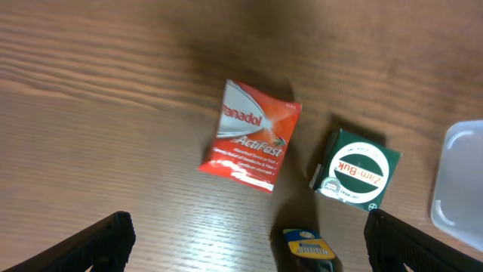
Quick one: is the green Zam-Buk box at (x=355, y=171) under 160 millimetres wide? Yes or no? yes
